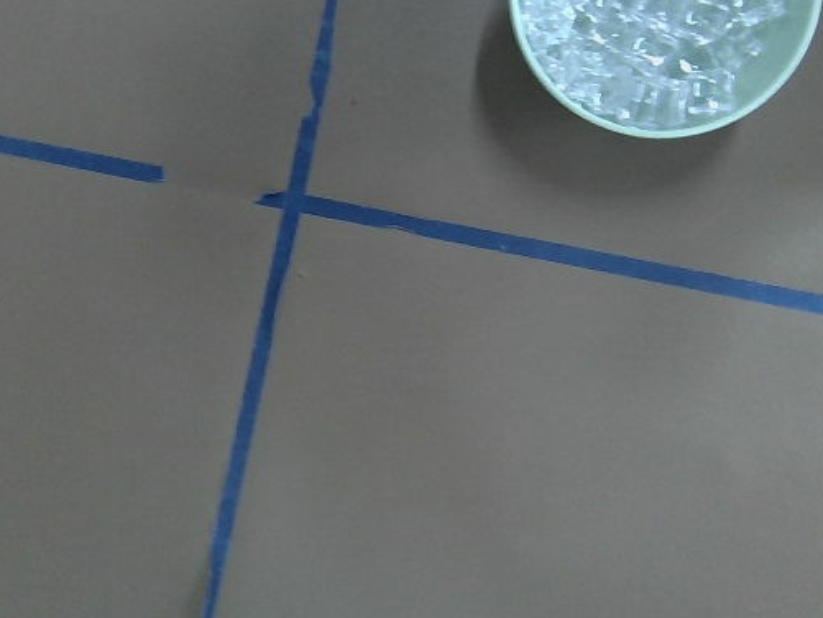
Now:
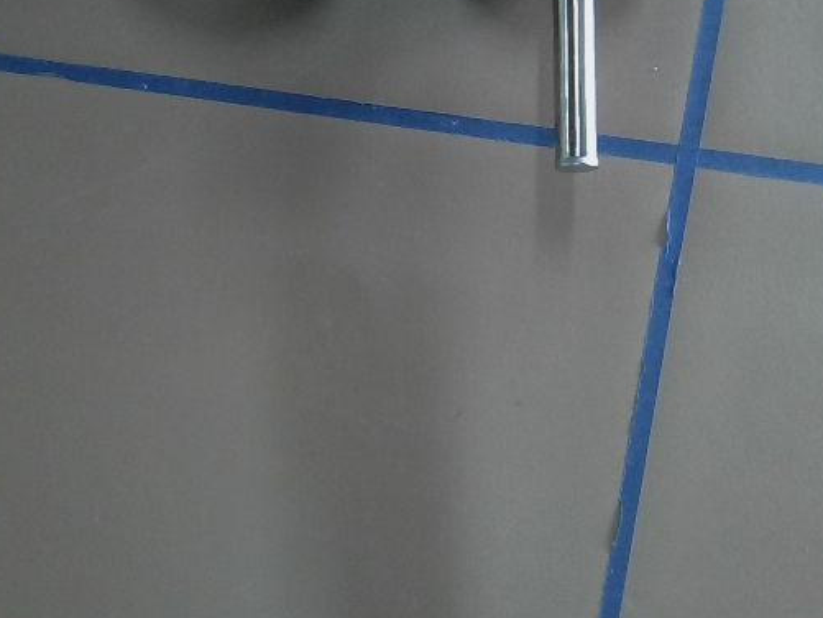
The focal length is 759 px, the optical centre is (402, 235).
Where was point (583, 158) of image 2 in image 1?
out of view
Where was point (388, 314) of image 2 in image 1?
[753, 498]
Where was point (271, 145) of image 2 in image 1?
[637, 316]
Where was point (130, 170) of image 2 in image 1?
[481, 333]
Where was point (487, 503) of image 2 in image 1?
out of view
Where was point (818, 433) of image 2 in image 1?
out of view
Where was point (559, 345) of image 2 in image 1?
out of view
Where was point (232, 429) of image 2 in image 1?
[580, 609]
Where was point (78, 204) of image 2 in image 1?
[421, 365]
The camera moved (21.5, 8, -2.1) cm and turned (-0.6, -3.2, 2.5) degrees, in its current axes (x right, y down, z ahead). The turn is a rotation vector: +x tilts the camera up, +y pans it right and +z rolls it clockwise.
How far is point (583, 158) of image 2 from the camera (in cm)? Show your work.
In image 1: out of view, so can't triangulate
Depth ≈ 33.1 cm
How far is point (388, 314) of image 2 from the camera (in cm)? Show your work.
In image 1: (753, 498)
Lens distortion: small
Corrected for the turn = (753, 498) rotated by (0.6, 3.2, -2.5) degrees = (816, 480)
Disparity in x = 816 - 388 = 428 px
Pixels from centre = 816 - 402 = 414 px
Depth = (focal length · move right - pixels from centre · move ahead) / disparity = (759 · 21.5 - 414 · (-2.1)) / 428 = (16318.5 - (-869.4)) / 428 = 17187.9 / 428 = 40.2 cm
